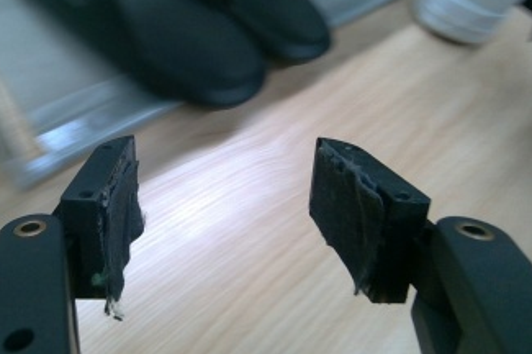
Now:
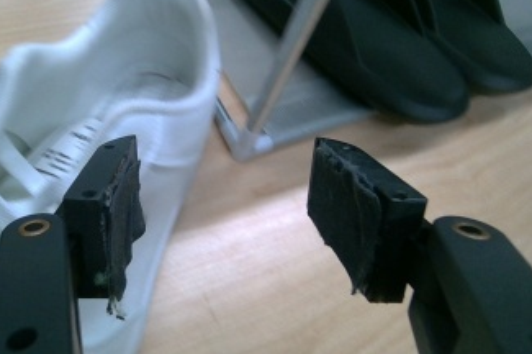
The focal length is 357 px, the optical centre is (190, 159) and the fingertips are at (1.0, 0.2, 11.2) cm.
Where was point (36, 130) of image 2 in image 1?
out of view
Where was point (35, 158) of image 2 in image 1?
out of view
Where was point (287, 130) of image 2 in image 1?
[81, 141]
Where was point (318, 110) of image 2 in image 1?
[118, 111]
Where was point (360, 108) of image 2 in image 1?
[166, 101]
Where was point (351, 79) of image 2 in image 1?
[143, 72]
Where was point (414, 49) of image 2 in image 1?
[210, 29]
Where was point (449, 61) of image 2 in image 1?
[248, 36]
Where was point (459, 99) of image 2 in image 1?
[256, 75]
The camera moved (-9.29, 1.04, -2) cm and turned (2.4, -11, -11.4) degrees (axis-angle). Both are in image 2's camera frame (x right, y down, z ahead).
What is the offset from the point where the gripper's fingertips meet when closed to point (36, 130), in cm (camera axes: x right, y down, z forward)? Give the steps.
Match in image 1: out of view, so can't triangulate
Estimated depth ≈ 20.9 cm
Right of the camera = (x - centre x) · depth / focal length = (36 - 190) · 20.9 / 357 = -9.0 cm
Down from the camera = (y - centre y) · depth / focal length = (130 - 159) · 20.9 / 357 = -1.7 cm
Offset = (right, down, depth) - fingertips = (-9.0, -1.7, 20.9) - (1.0, 0.2, 11.2) = (-10.0, -1.9, 9.7) cm
Between the fingers? no
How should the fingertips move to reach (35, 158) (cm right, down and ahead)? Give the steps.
Match in image 1: out of view, so can't triangulate
Estimated depth ≈ 20.8 cm
Right of the camera = (x - centre x) · depth / focal length = (35 - 190) · 20.8 / 357 = -9.0 cm
Down from the camera = (y - centre y) · depth / focal length = (158 - 159) · 20.8 / 357 = -0.1 cm
Offset = (right, down, depth) - fingertips = (-9.0, -0.1, 20.8) - (1.0, 0.2, 11.2) = (-10.0, -0.3, 9.6) cm
Between the fingers? no
